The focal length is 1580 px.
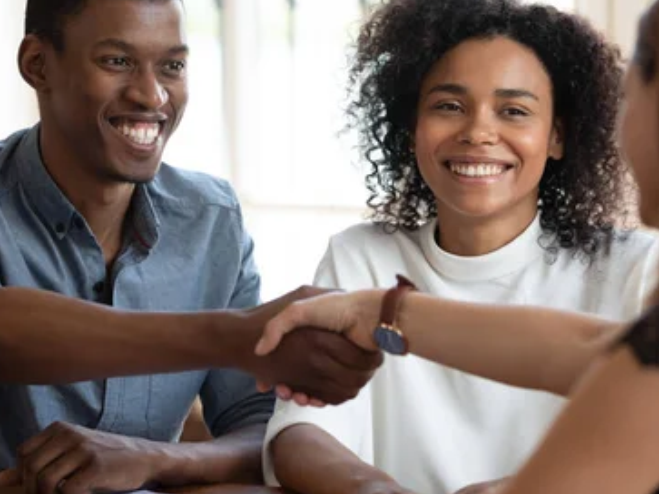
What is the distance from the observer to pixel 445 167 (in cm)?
274

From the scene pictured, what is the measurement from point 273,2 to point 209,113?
0.41m

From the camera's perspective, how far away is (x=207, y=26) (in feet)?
16.6

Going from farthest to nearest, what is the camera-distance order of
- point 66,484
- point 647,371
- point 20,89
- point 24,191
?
point 20,89, point 24,191, point 66,484, point 647,371

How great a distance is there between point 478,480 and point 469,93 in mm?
673

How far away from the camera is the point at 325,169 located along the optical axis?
5.06 m

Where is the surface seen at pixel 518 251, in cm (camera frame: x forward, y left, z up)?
(271, -32, -1)

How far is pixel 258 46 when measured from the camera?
506cm

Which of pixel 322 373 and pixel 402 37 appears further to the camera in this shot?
pixel 402 37

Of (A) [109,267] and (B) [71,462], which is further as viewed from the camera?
(A) [109,267]

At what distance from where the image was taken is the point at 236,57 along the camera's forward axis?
5.02 meters

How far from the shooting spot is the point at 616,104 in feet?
9.43

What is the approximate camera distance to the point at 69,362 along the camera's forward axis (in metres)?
2.22

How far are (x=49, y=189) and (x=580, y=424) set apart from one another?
1617 millimetres

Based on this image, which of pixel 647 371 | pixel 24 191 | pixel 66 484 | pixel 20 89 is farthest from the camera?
pixel 20 89

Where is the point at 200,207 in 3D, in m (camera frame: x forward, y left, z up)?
(2.88, 0.23, 0.07)

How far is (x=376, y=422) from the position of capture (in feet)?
8.69

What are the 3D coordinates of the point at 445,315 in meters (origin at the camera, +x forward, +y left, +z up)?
(1.96, -0.14, -0.08)

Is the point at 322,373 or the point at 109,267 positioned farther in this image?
the point at 109,267

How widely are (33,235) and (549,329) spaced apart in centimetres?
113

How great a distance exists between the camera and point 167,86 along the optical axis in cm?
281

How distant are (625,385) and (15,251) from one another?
5.19 ft

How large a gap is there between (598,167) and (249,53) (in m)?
2.35
